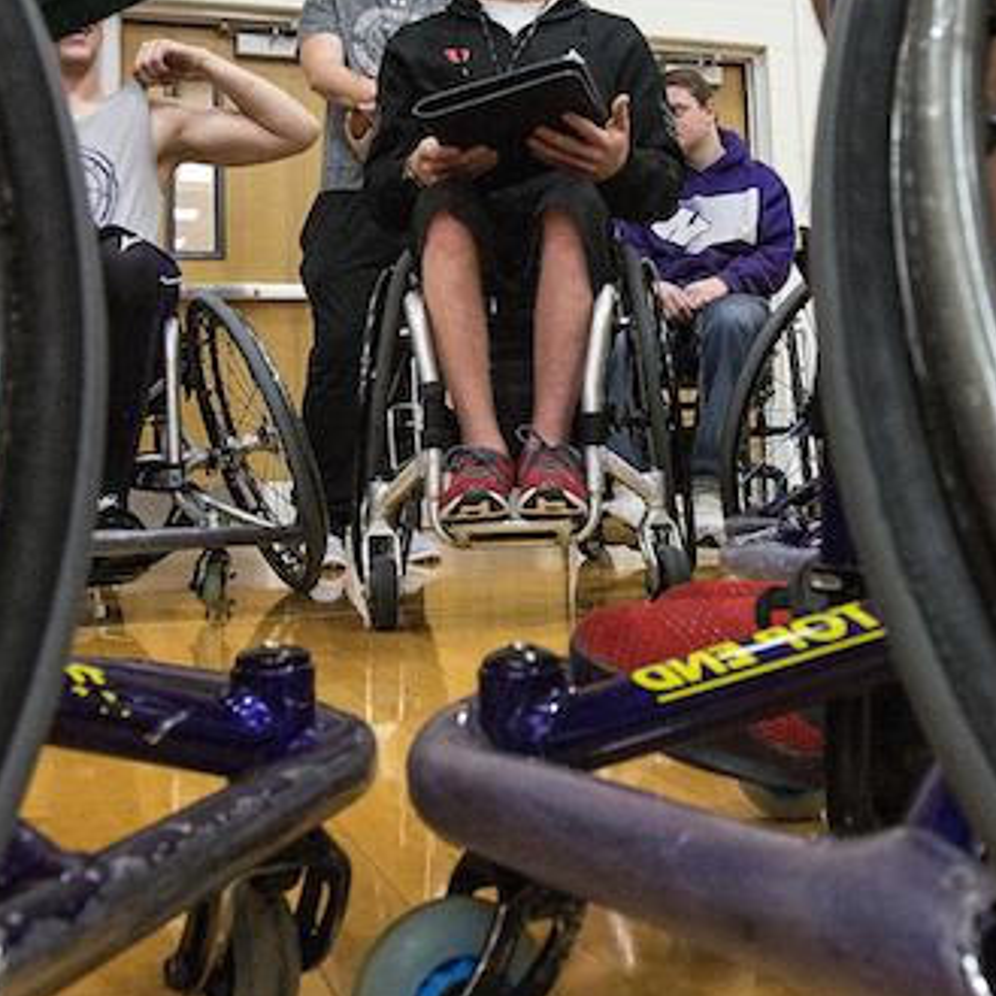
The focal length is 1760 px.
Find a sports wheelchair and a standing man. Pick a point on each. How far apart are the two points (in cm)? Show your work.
Sports wheelchair: at (431, 431), depth ≈ 343.0 cm
Standing man: at (340, 198), depth ≈ 442.7 cm
Difference across the image ≈ 61.4 cm
Depth difference = 442.7 - 343.0 = 99.7 cm
Total distance = √(difference across the image² + depth difference²) = √(61.4² + 99.7²) = 117.1 cm
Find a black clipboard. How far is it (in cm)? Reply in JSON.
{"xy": [510, 104], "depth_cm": 316.4}
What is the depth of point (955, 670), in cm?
94.5
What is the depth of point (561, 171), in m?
3.578
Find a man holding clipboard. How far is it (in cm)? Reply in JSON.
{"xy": [516, 189], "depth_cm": 359.4}
